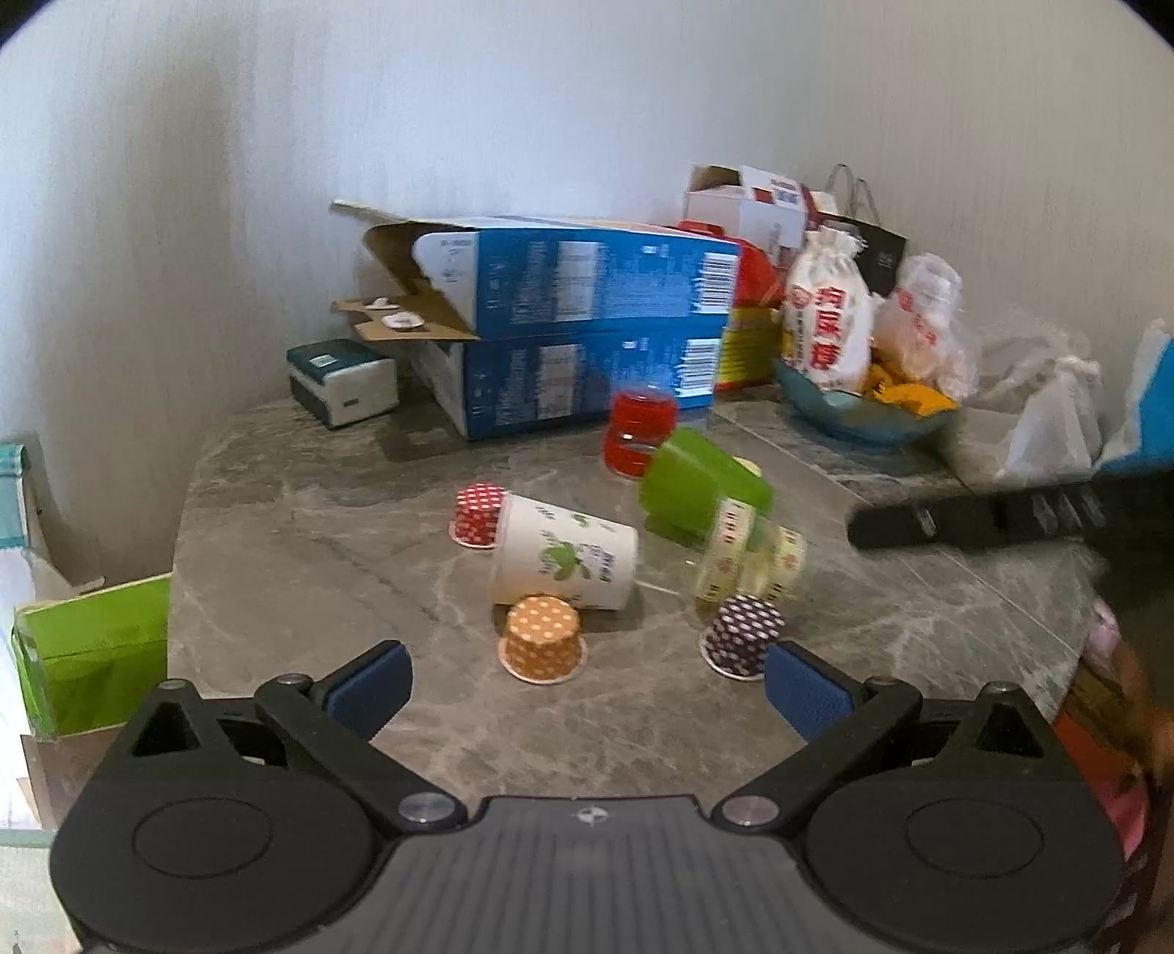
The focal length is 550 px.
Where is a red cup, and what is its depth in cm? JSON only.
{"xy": [638, 434], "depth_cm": 44.9}
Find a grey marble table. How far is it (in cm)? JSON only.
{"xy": [293, 529], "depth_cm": 37.4}
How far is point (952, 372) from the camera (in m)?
0.500
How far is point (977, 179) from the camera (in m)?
0.608
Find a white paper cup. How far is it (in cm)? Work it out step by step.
Location: (565, 555)
Edge pixels: (493, 547), (637, 567)
Apparent span = sqrt((637 - 493)**2 + (567 - 547)**2) = 145 px
Real span ~ 7.9 cm
Depth = focal length * real span / apparent span = 550 * 7.9 / 145 = 30.0 cm
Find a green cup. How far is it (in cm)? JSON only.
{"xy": [697, 489], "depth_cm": 36.8}
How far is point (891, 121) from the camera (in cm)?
69.0
